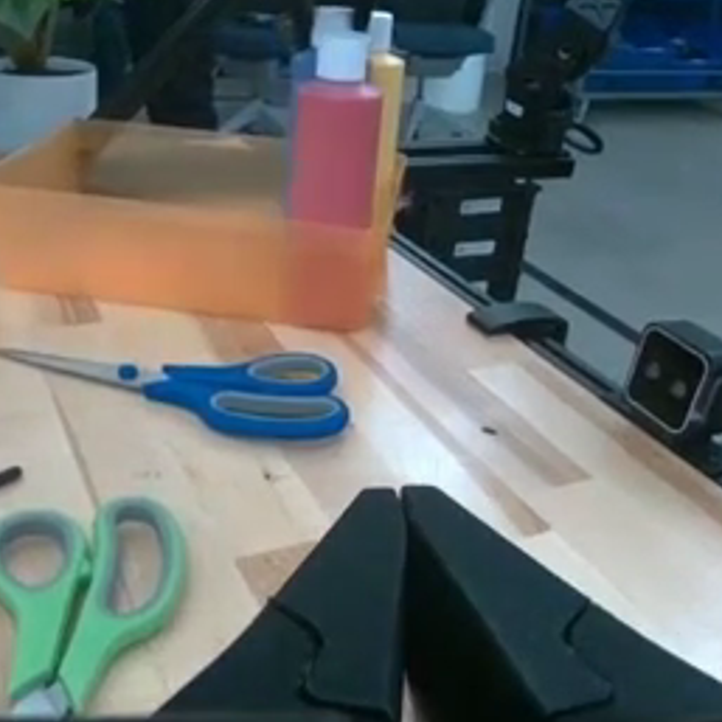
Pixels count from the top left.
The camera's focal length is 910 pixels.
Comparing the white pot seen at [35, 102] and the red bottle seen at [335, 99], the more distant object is the white pot.
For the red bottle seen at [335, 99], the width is 4.5 cm.
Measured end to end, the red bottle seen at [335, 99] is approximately 10.3 cm.
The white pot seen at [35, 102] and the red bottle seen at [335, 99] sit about 35.5 cm from each other.
